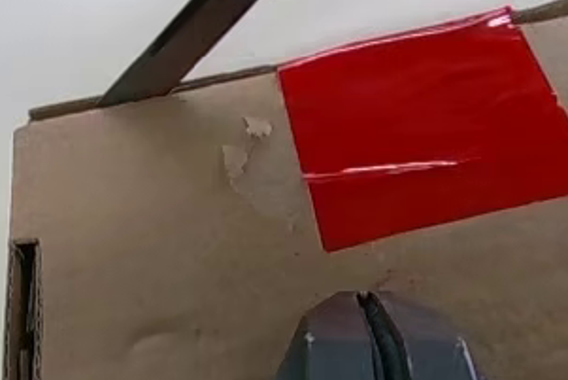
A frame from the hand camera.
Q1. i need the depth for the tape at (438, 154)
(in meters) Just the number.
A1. 0.122

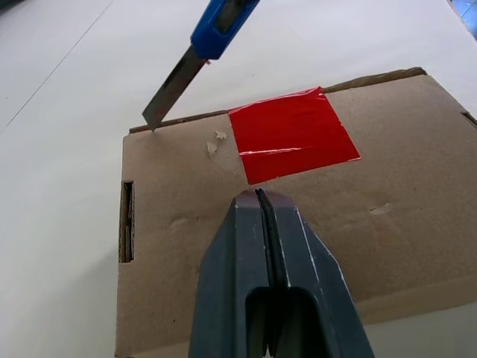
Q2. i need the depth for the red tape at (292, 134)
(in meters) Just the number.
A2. 0.125

